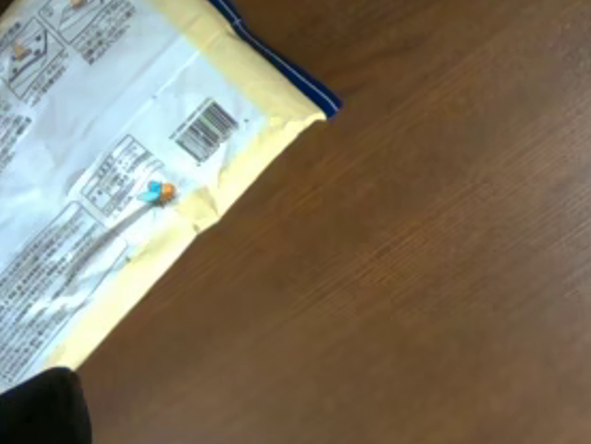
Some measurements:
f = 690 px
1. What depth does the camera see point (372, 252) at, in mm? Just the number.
354
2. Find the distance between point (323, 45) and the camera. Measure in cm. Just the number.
32.6
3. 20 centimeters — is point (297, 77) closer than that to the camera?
No
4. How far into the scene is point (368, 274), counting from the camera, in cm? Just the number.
35.8
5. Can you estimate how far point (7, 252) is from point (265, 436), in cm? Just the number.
16.1
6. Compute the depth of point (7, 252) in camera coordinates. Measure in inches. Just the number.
13.1
